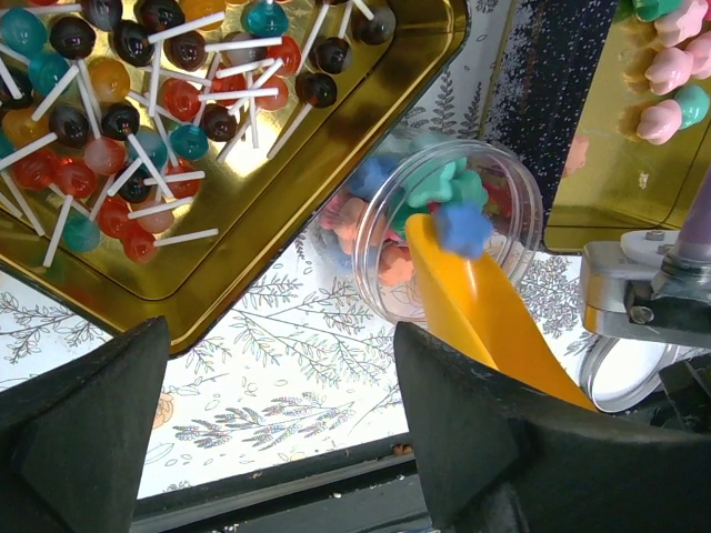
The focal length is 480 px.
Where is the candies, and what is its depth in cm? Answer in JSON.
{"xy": [673, 69], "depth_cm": 25.1}
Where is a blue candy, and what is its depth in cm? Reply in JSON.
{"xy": [462, 228], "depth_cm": 18.3}
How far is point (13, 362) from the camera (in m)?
0.214
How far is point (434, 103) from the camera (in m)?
0.233
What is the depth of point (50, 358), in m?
0.220
